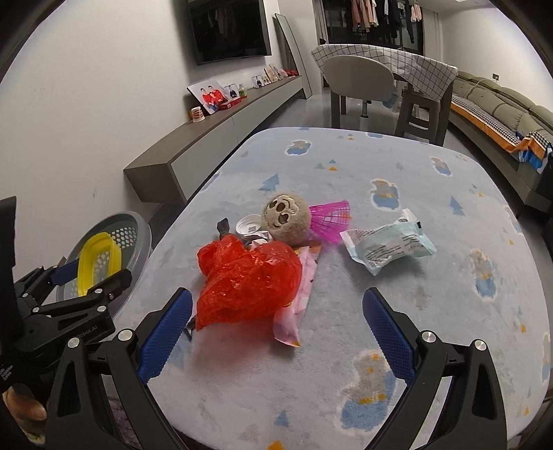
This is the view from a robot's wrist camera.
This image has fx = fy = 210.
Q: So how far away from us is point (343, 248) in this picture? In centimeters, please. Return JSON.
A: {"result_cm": 26.2}
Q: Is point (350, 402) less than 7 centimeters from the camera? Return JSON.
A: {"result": false}
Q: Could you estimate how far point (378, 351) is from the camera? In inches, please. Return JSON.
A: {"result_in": 6.7}
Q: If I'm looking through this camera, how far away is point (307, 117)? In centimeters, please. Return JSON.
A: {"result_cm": 199.8}
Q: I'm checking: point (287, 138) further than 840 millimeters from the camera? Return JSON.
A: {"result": false}
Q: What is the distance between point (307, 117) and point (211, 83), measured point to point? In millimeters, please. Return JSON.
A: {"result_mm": 1206}
